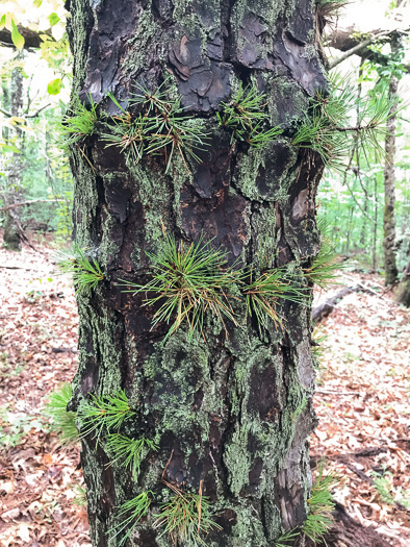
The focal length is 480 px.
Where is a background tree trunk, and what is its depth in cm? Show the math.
Location: (391, 177)
Endpoints: (387, 283), (398, 33)
Span in the image = sqrt((398 - 387)^2 + (283 - 33)^2) = 250 px
Real span: about 230.0 cm
Distance = focal length * real span / span in the image = 480 * 230.0 / 250 = 441.6 cm
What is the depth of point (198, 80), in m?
1.144
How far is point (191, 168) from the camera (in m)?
1.165
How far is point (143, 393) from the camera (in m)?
1.200
